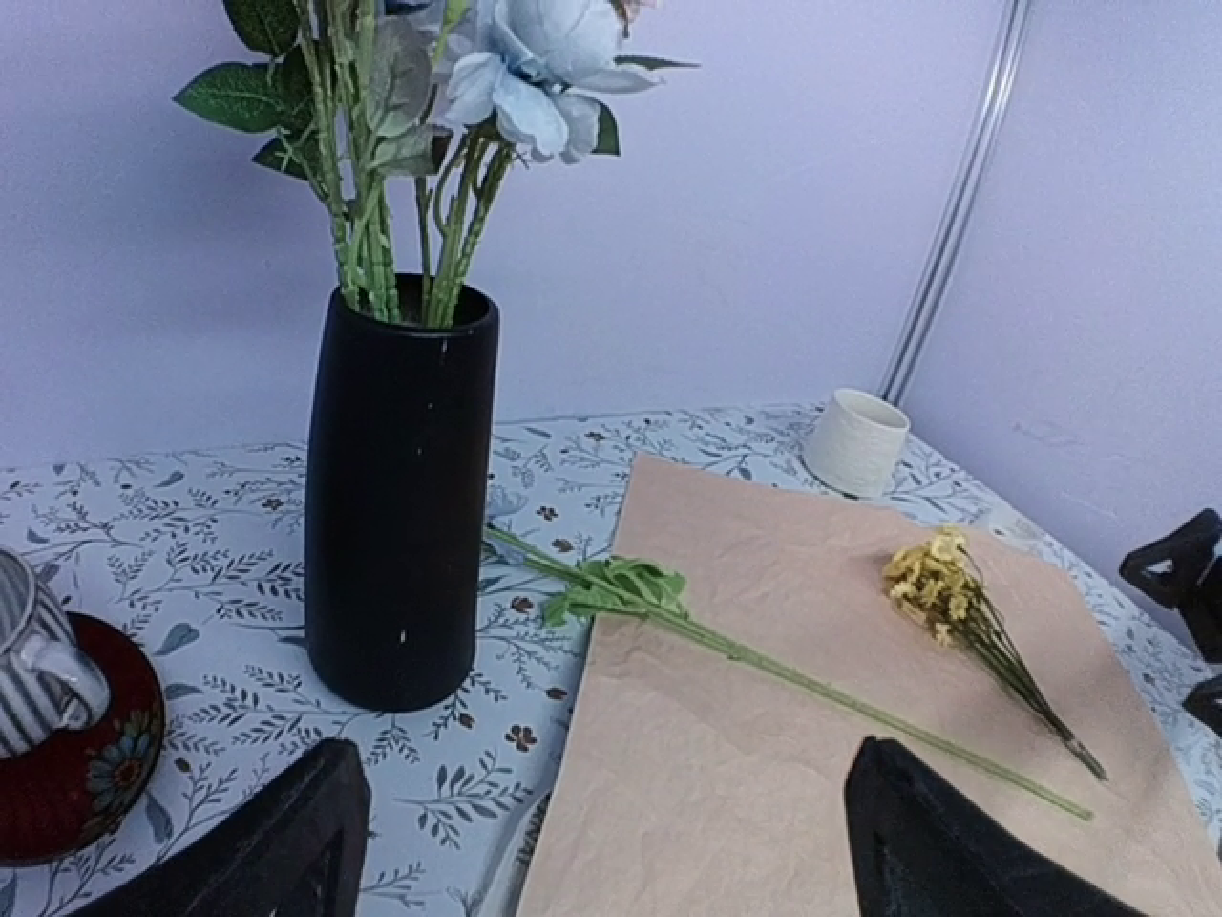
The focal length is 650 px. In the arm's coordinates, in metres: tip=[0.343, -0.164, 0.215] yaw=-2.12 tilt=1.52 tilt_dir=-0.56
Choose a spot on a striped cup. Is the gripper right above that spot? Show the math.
Striped cup: pixel (65, 682)
Spot straight below the gripper: below the image
Gap right in the image ~ -0.205 m
Gap up in the image ~ 0.069 m
Image right, in the arm's axes = (cos(yaw), sin(yaw)) = (cos(-2.12), sin(-2.12)) = (-0.522, -0.853)
Image up, in the arm's axes = (-sin(yaw), cos(yaw)) = (0.853, -0.522)
Move = gap right * image right + gap up * image up = -0.205 * (-0.522, -0.853) + 0.069 * (0.853, -0.522) = (0.166, 0.139) m
Goal = tip + move = (0.343, -0.164) + (0.166, 0.139) = (0.509, -0.025) m
Length of the move = sqrt(0.166**2 + 0.139**2) = 0.217 m
Lined up (within 0.02 m)? 0.217 >= 0.02, so no
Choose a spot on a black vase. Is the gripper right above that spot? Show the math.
Black vase: pixel (401, 425)
Spot straight below the gripper: below the image
Gap right in the image ~ -0.074 m
Gap up in the image ~ 0.157 m
Image right, in the arm's axes = (cos(yaw), sin(yaw)) = (cos(-2.12), sin(-2.12)) = (-0.522, -0.853)
Image up, in the arm's axes = (-sin(yaw), cos(yaw)) = (0.853, -0.522)
Move = gap right * image right + gap up * image up = -0.074 * (-0.522, -0.853) + 0.157 * (0.853, -0.522) = (0.173, -0.019) m
Goal = tip + move = (0.343, -0.164) + (0.173, -0.019) = (0.516, -0.183) m
Length of the move = sqrt(0.173**2 + (-0.019)**2) = 0.174 m
Lined up (within 0.02 m)? 0.174 >= 0.02, so no
